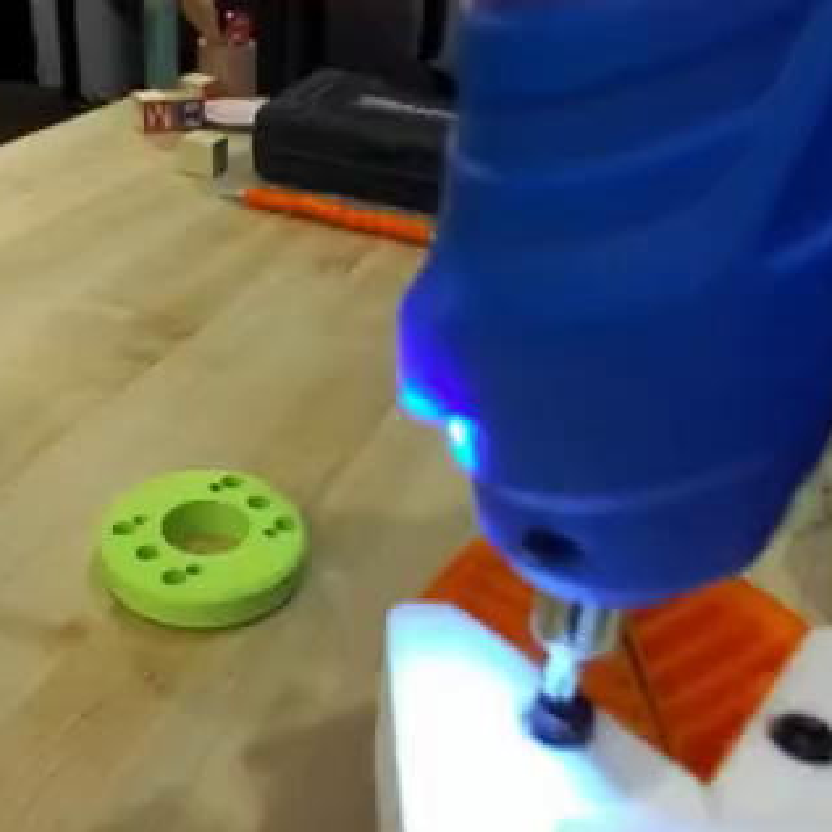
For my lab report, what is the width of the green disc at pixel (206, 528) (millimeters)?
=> 86 millimeters
